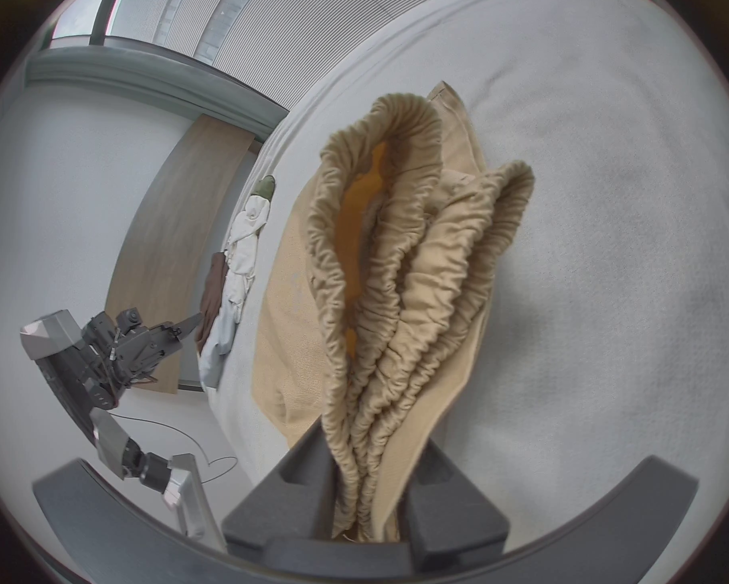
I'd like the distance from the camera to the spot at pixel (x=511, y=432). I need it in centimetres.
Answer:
~6.7cm
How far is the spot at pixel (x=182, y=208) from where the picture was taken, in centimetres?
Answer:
~76.6cm
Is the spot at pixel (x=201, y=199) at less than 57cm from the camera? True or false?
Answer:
false
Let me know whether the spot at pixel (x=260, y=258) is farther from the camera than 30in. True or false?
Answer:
false
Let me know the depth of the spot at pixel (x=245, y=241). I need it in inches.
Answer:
~15.8in
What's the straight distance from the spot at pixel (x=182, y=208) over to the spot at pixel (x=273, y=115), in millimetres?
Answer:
~732mm
